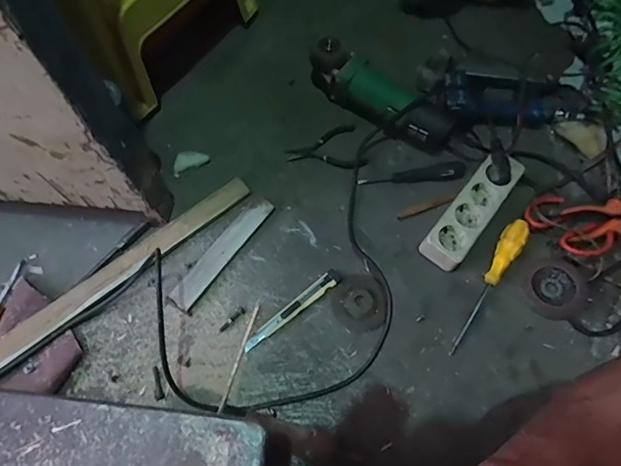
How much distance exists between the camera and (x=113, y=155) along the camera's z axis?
0.47 metres

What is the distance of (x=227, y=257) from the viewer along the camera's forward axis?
0.62m

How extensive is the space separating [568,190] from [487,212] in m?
0.16

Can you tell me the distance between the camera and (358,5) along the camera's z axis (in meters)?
0.83

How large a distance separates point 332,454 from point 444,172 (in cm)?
42.8

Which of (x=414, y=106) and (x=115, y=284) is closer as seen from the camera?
(x=115, y=284)

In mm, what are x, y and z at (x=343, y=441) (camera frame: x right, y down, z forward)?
(38, 239, 513)

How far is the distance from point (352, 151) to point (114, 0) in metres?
0.38

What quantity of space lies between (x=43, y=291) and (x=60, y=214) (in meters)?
0.11

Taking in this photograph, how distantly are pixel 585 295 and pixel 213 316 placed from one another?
51.2 cm

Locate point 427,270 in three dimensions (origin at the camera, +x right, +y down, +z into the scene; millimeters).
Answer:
(165, 53, 629)

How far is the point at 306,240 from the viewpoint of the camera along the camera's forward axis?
0.64 metres

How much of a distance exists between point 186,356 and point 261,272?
144 mm

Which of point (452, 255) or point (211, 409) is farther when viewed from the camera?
point (452, 255)

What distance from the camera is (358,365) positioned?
0.57 m

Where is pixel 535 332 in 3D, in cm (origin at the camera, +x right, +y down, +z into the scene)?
(30.3, 13.4, 60.2)

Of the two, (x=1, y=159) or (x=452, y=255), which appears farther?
(x=452, y=255)

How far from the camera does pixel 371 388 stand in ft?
1.83

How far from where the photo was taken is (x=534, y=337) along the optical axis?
599 mm

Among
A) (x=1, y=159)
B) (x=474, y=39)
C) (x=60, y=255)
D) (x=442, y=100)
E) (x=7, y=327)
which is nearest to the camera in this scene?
(x=1, y=159)

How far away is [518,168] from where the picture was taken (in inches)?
25.86

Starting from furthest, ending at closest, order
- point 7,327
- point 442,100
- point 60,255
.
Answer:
point 442,100 > point 60,255 > point 7,327

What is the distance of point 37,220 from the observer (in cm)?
63.9
